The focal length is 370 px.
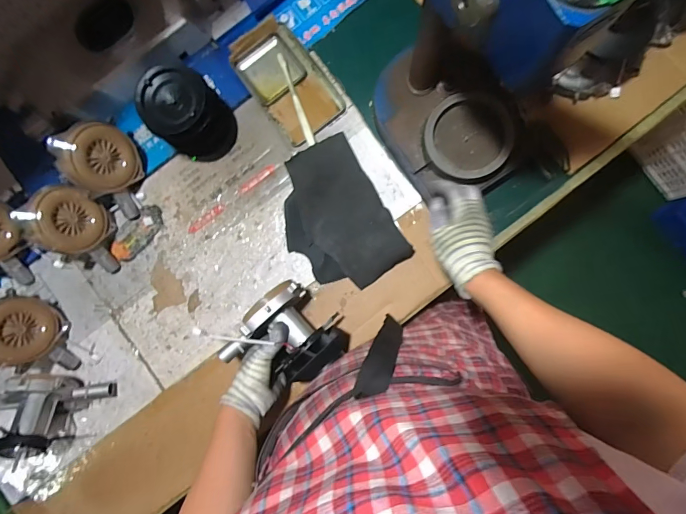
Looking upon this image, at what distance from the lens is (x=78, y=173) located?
0.551 meters

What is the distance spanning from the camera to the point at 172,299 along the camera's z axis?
0.648 meters

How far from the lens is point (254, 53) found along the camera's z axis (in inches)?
25.08

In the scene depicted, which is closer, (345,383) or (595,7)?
(595,7)

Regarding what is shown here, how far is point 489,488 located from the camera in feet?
0.546

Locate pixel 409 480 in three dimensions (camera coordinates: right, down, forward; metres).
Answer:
(0.035, 0.119, 0.196)

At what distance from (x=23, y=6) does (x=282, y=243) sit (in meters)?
0.528

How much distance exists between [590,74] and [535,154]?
14.1 centimetres

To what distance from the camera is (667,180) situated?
119.5cm

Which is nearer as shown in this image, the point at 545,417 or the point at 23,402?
the point at 545,417

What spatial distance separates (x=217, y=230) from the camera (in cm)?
64.7

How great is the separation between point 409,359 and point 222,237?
0.402m

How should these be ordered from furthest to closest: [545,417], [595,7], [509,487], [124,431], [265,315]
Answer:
[124,431], [265,315], [595,7], [545,417], [509,487]

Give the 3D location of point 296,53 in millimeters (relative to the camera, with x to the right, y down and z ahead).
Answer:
(-80, -346, 642)

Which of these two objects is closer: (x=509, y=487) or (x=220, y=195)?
(x=509, y=487)

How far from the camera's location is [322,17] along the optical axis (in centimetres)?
65.3

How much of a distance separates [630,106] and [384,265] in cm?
47.7

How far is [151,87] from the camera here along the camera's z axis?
1.760 feet

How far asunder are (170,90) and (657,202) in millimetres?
1493

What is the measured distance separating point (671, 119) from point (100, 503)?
65.18 inches

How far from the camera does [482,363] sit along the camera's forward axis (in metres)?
0.430

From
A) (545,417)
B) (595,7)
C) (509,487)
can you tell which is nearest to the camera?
(509,487)

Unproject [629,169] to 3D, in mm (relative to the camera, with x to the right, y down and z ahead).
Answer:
(956, -291, 1238)
